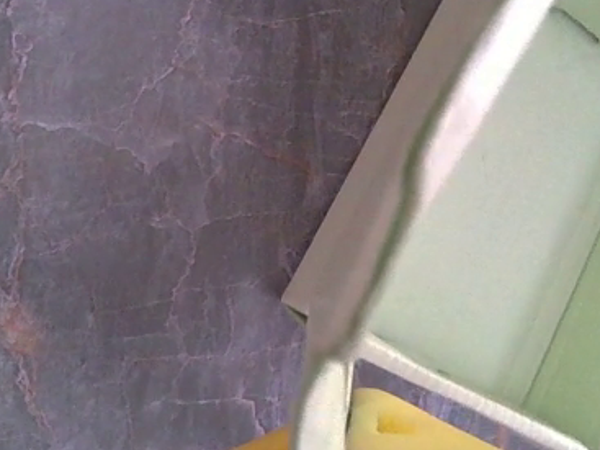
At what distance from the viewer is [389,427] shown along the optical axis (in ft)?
0.27

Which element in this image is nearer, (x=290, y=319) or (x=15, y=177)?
(x=15, y=177)

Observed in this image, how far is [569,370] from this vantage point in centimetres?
22.5

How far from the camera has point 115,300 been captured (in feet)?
0.67

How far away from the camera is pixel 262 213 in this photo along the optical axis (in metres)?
0.21

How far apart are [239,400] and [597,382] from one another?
4.75 inches

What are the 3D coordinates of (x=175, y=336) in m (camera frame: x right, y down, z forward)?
(-0.039, 0.035, 0.208)

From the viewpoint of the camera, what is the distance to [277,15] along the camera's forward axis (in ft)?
0.69

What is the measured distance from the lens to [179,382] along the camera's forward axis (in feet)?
0.69

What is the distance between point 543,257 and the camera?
9.17 inches

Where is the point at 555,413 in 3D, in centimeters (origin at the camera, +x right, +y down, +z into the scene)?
(8.9, 6.5, 22.2)

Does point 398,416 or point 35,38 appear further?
point 35,38

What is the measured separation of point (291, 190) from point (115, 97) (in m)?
0.06

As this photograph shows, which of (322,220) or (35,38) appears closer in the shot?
(35,38)

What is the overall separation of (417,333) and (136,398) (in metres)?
0.09

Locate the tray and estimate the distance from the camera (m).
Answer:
(537,225), 0.231 m

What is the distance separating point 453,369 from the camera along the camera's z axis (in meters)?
0.23

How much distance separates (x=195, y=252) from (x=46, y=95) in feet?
0.21
